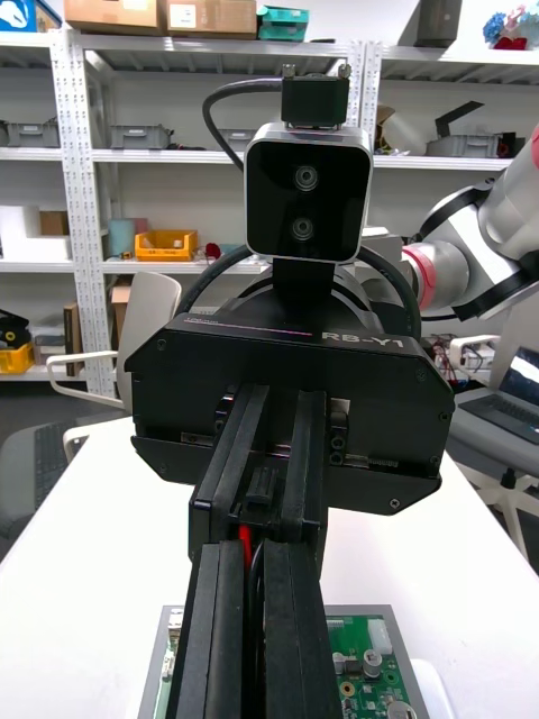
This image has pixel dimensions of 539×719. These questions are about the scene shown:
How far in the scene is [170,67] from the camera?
8.825 ft

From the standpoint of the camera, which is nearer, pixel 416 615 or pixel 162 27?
pixel 416 615

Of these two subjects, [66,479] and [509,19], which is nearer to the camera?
[66,479]

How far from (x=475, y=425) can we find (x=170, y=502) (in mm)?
1234

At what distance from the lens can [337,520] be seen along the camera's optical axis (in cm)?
70.4

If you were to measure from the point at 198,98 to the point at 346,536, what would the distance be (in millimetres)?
2957

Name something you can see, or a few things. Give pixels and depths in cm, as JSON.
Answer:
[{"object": "green board", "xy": [366, 663], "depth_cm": 31.5}, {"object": "plug", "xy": [265, 487], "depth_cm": 10.9}]

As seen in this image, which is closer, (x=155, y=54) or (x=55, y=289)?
(x=155, y=54)

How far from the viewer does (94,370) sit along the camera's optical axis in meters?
2.767

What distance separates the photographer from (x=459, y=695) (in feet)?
1.486

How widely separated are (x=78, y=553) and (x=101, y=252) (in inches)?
88.20

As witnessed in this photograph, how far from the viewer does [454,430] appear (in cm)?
159.1

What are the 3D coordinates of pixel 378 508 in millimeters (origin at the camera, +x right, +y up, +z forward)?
(43, -57, 166)

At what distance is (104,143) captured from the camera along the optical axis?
2.584 m

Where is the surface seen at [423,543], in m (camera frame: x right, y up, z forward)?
(0.238, -0.280, 0.660)

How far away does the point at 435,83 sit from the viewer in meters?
2.785

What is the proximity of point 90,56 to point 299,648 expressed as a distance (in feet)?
9.958

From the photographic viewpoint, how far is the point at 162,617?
356mm
